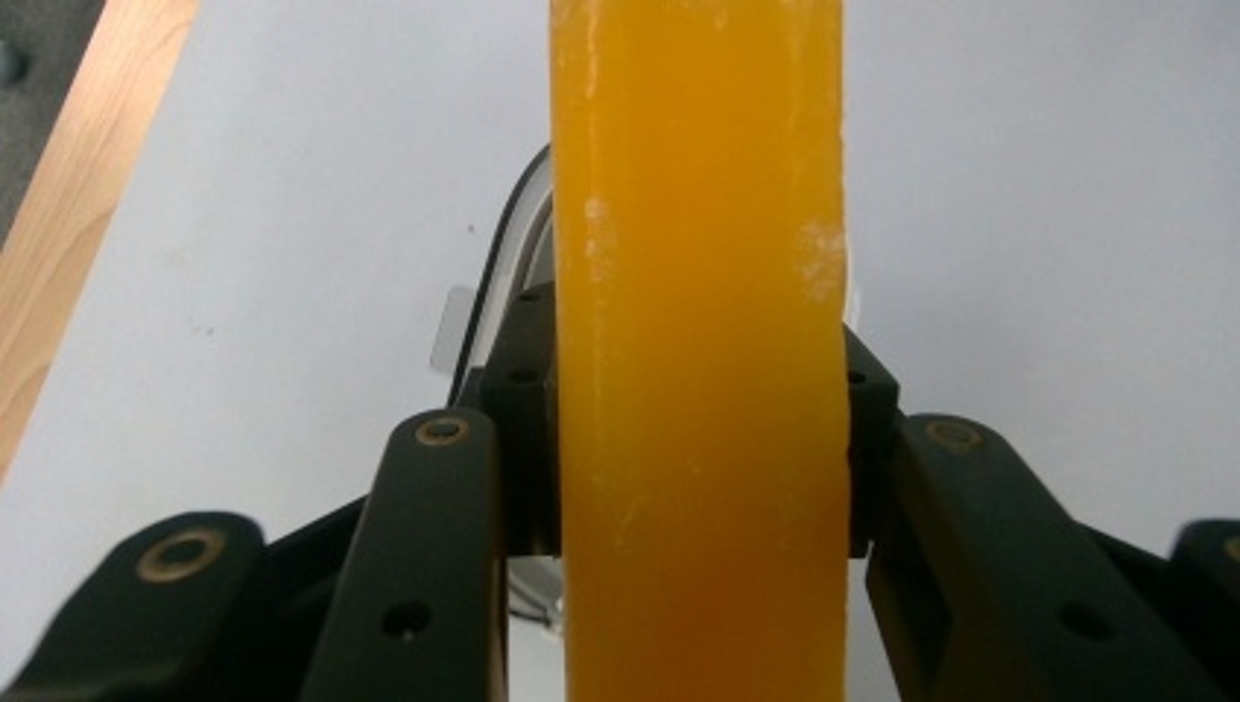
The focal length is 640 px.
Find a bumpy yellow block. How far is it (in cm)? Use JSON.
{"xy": [694, 80], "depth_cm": 7.0}
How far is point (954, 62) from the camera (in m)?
0.199
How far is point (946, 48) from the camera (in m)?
0.200
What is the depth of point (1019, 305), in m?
0.191
